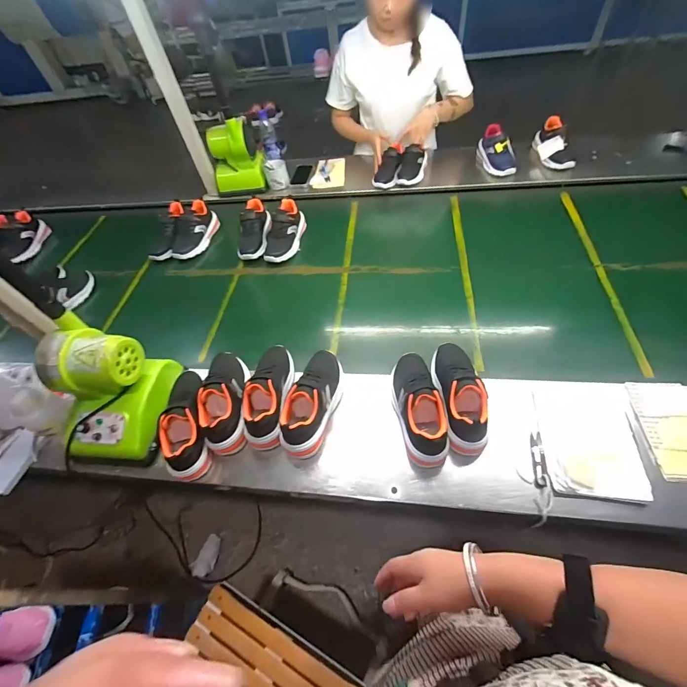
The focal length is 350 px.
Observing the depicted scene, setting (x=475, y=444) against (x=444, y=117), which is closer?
(x=475, y=444)

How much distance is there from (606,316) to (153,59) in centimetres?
156.9

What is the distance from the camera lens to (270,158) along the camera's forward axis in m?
1.357

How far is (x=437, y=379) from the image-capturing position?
2.477 feet

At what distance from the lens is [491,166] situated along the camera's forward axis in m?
1.249

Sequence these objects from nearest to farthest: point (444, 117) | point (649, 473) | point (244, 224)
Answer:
point (649, 473) → point (244, 224) → point (444, 117)

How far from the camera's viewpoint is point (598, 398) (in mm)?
711

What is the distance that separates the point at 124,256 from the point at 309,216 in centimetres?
83.1

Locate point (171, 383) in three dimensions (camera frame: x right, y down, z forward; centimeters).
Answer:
(-39.4, 9.2, 79.5)

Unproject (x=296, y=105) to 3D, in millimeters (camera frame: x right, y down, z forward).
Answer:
(-308, -1554, 2267)

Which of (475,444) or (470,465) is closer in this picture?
(475,444)

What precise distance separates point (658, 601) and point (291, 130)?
2745mm

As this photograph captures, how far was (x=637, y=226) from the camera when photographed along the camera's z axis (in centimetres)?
143.4

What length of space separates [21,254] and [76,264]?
158mm

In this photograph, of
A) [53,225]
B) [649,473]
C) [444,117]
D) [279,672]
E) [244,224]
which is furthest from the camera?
[53,225]

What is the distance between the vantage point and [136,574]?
4.235ft

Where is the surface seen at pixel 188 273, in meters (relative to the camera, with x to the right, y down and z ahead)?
(-0.578, -0.262, 1.290)

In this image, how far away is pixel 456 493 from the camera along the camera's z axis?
641 millimetres

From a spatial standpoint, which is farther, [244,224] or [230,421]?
[244,224]

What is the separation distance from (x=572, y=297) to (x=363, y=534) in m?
1.108

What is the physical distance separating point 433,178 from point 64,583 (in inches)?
91.71

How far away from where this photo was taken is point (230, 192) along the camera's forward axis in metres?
1.376

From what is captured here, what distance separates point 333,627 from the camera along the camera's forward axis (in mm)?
1065
